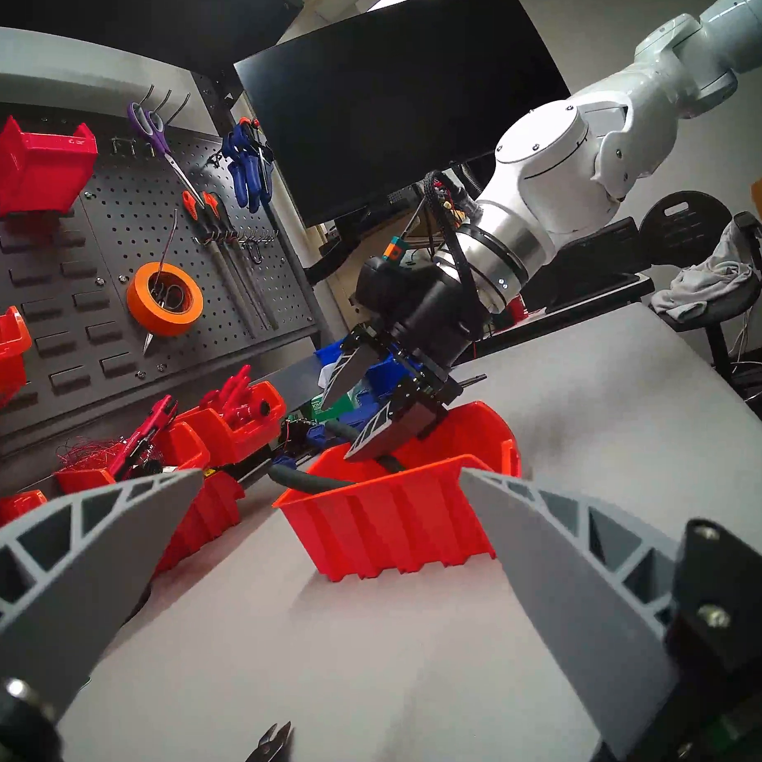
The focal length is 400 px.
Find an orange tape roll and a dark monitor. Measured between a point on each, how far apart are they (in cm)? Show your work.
Orange tape roll: pixel (166, 321), depth ≈ 57.9 cm
Dark monitor: pixel (386, 96), depth ≈ 70.9 cm
Gap in the image plane ≈ 56.3 cm
Depth gap = 70.9 - 57.9 = 13.0 cm
Straight-line distance = √(gap in the image plane² + depth gap²) = √(56.3² + 13.0²) = 57.8 cm
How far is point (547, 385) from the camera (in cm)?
50.5
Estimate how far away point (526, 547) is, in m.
0.080
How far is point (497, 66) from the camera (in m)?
0.697
